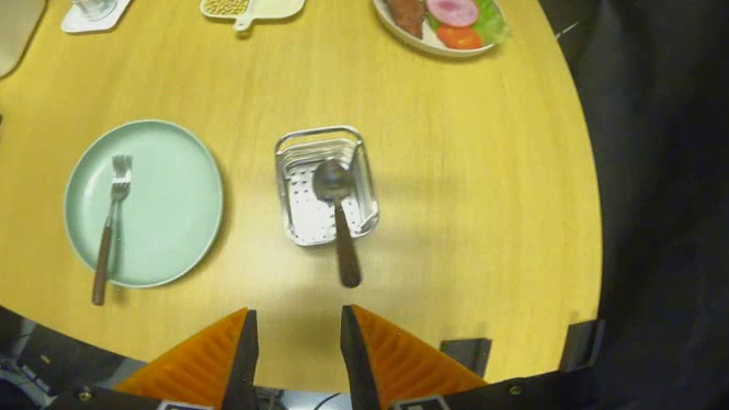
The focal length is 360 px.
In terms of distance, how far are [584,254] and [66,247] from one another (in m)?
0.670

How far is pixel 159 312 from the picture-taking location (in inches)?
13.49

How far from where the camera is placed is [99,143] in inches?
13.81

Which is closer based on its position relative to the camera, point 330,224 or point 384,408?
point 384,408

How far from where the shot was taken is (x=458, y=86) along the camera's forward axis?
0.445 m

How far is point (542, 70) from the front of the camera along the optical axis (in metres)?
0.471

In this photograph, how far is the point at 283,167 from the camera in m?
0.370

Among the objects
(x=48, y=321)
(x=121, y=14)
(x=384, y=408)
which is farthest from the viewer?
(x=121, y=14)

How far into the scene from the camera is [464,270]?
1.267 ft

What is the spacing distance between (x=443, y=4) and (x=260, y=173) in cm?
39.4

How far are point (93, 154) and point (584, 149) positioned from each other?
0.665 m

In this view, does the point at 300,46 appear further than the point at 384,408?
Yes

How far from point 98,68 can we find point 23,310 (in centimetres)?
44.6

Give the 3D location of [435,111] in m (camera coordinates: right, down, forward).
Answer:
(0.093, -0.131, 0.431)

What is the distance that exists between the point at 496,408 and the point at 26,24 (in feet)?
2.898

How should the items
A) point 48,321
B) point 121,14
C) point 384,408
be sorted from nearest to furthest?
point 384,408 < point 48,321 < point 121,14

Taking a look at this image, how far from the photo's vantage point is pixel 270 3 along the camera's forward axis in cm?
44.4

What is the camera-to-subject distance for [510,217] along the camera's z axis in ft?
1.335

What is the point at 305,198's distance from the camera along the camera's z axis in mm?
379

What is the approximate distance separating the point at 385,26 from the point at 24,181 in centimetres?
60.3

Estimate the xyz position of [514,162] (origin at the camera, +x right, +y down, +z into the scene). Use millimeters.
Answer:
(192, -55, 425)

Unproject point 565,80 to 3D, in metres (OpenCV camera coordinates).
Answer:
(0.329, -0.207, 0.473)
